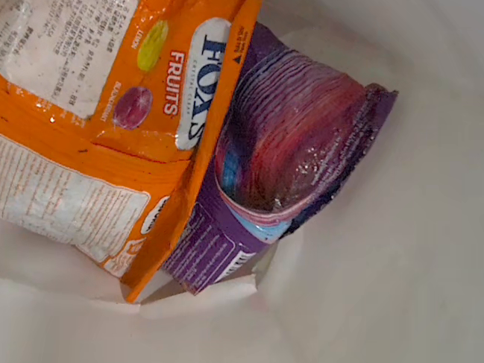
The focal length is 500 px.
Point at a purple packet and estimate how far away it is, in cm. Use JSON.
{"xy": [297, 136], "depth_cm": 20.2}
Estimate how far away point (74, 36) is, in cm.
18.8
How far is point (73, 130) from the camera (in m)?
0.193
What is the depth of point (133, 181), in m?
0.199
